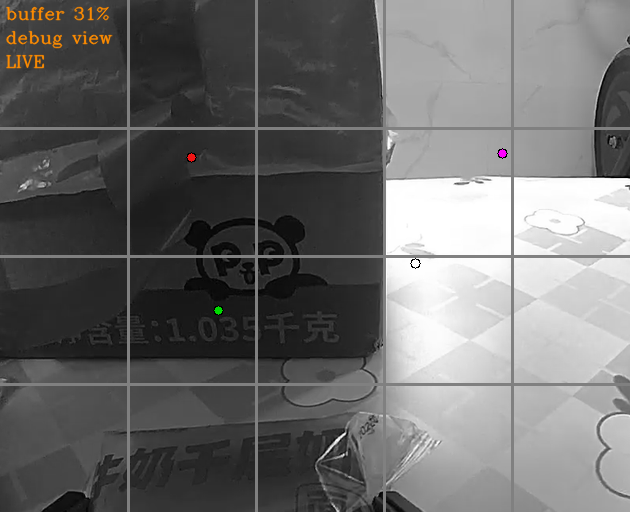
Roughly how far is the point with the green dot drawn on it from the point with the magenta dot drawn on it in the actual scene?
153 cm
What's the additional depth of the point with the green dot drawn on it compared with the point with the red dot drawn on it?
3 cm
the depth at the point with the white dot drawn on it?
33 cm
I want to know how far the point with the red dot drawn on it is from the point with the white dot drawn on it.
16 cm
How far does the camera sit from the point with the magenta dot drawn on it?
162 cm
